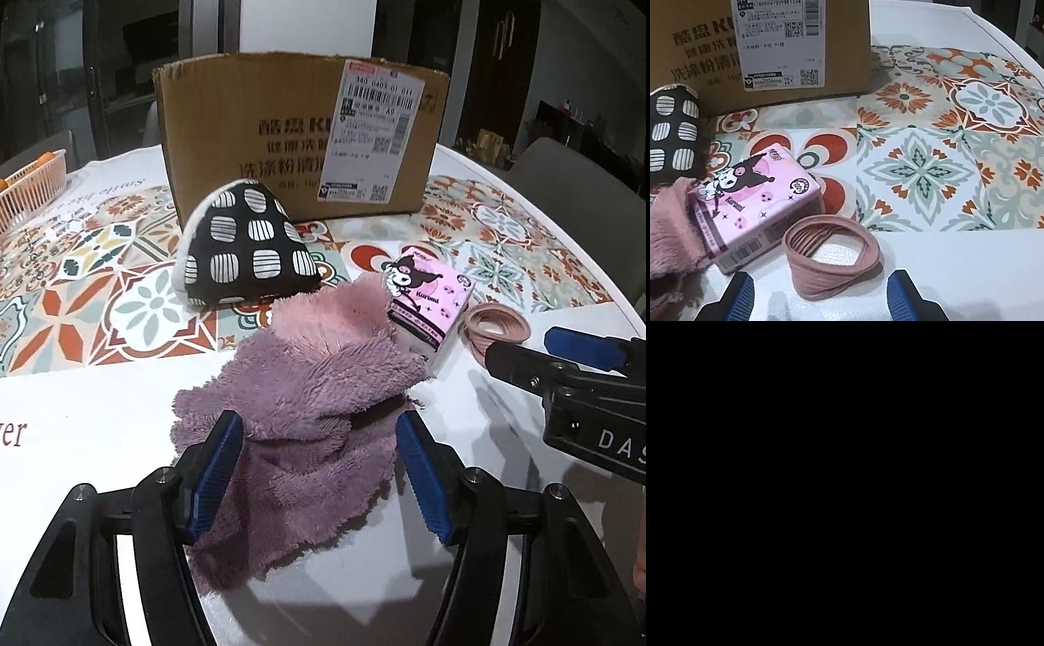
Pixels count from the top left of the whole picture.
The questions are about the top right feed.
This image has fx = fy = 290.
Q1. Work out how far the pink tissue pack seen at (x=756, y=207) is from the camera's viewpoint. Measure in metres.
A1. 0.144

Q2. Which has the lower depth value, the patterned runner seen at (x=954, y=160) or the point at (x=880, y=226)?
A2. point at (x=880, y=226)

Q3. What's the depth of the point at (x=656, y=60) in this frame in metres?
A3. 0.203

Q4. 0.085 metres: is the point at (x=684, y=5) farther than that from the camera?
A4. Yes

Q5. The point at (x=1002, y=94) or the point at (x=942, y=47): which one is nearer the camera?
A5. point at (x=1002, y=94)

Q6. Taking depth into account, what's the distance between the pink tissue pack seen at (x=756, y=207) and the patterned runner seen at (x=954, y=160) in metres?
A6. 0.143

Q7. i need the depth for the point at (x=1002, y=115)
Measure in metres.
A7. 0.246

